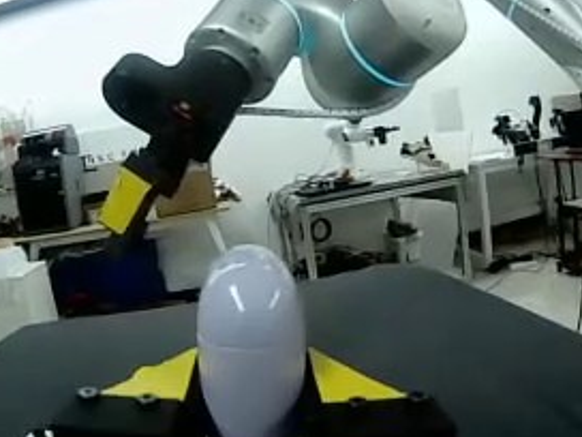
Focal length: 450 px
How distant is the case at (251, 348) from the point at (424, 196)? Roughly is fine. 3.1 m
How distant is the point at (565, 300) from the point at (78, 82)? Roughly is fine. 3.5 m
How distant is the point at (157, 333) from the point at (319, 217)? Roughly is fine. 2.4 m
How distant is the point at (234, 138) from the point at (535, 223)? Roughly is fine. 2.5 m
